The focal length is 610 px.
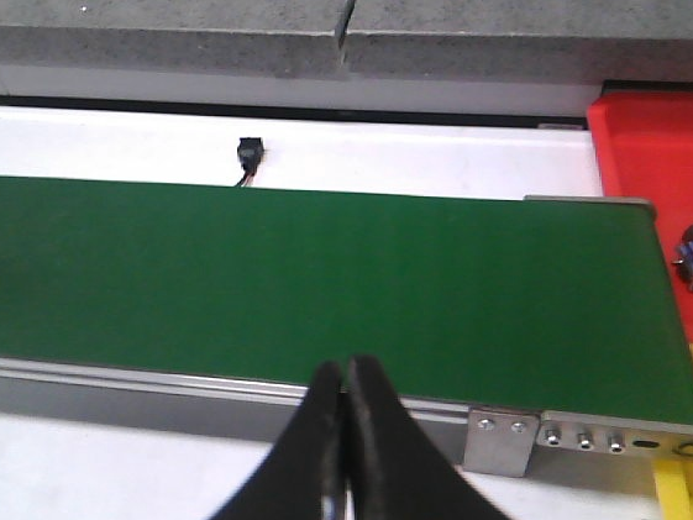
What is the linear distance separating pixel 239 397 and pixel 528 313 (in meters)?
0.16

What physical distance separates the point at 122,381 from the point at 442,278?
187 mm

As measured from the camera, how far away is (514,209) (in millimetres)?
385

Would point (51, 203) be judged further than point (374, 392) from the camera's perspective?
Yes

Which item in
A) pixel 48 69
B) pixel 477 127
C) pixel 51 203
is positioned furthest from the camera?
pixel 48 69

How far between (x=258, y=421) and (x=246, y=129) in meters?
0.32

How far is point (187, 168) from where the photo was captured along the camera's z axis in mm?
547

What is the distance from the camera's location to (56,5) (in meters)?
0.57

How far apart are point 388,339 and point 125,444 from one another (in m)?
0.18

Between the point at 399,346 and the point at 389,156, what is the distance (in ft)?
0.84

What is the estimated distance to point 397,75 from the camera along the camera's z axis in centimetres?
53.1

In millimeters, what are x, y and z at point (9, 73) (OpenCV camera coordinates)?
(-340, -188, 611)

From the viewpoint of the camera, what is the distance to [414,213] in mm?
390

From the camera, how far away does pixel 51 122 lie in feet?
2.01

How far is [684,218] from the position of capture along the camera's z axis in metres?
0.46

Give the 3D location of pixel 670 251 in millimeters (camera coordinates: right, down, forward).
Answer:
(232, -6, 443)

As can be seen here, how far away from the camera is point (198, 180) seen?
534 mm

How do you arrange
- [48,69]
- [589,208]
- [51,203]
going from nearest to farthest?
[589,208] → [51,203] → [48,69]

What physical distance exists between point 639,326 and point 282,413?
0.638ft

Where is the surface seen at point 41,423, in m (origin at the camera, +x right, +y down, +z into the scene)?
(-0.192, 0.102, 0.388)

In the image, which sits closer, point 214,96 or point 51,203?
point 51,203

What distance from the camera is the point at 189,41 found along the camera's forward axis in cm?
53.0

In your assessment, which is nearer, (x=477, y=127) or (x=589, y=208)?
(x=589, y=208)
